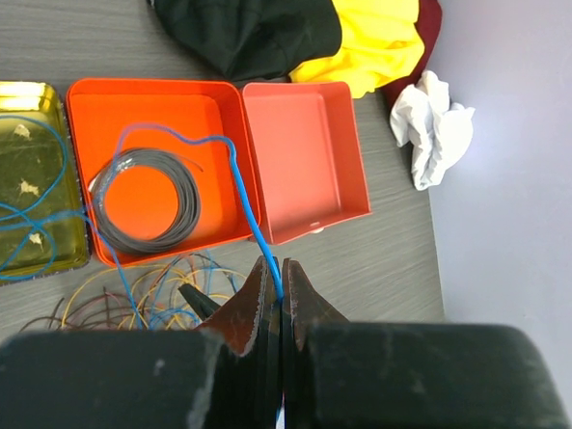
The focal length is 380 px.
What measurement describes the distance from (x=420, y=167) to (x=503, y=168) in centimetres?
15.5

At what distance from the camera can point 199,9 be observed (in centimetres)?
41.5

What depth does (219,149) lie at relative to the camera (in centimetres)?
49.1

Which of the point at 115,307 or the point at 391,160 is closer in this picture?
the point at 115,307

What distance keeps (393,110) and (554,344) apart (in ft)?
1.697

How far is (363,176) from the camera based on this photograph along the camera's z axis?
0.565 m

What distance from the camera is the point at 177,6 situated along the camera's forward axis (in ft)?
1.360

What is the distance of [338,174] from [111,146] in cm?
33.3

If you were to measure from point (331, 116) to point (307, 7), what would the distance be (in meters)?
0.154

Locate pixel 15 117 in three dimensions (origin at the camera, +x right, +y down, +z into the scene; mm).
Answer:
(-259, -93, 361)

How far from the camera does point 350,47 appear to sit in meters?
0.593

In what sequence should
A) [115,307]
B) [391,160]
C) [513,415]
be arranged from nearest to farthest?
[513,415] < [115,307] < [391,160]

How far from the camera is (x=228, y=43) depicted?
434 millimetres

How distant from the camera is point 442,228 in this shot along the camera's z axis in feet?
2.659

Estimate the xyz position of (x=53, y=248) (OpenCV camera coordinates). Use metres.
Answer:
(-0.232, 0.034, 0.376)

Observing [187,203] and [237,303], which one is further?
[187,203]

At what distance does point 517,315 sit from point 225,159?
63.1 cm

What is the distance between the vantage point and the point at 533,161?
653 mm

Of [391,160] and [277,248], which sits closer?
[277,248]

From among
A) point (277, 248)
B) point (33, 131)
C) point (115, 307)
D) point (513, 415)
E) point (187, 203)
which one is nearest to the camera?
point (513, 415)

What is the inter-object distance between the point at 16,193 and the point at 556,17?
78.0 cm

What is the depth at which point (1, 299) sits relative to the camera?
353 millimetres

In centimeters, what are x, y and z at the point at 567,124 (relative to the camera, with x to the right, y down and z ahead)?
(45.7, -14.5, 60.6)
